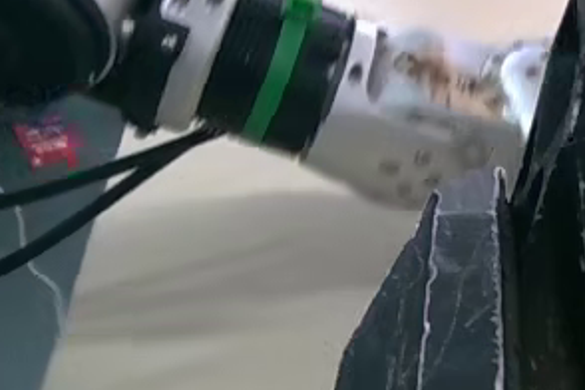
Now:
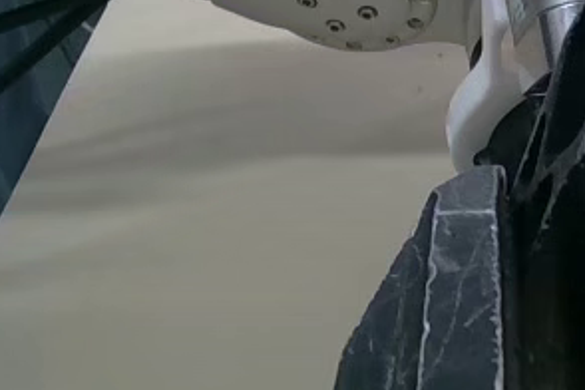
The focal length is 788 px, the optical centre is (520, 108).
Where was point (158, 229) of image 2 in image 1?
[223, 354]
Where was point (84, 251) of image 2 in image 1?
[158, 374]
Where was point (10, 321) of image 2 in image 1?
out of view
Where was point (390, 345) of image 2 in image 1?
on the gripper
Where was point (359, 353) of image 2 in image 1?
on the gripper
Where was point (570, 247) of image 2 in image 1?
on the gripper
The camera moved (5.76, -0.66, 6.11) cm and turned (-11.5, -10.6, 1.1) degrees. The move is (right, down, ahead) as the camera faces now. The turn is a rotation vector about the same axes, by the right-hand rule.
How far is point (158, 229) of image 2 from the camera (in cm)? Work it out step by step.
Match in image 1: (223, 354)
Lens distortion: small
Corrected for the turn = (223, 354) rotated by (11.5, 10.6, -1.1) degrees = (392, 184)
Parallax in x = 392 - 158 = 234 px
Pixels from centre = 392 - 520 = -128 px
Depth = (focal length × move right - pixels from centre × move ahead) / parallax = (788 × 5.76 - (-128) × 6.11) / 234 = (4538.88 - (-782.08)) / 234 = 5320.96 / 234 = 22.7 cm
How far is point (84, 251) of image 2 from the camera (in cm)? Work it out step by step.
Match in image 1: (158, 374)
Lens distortion: too large to triangulate
Depth ≈ 22.1 cm
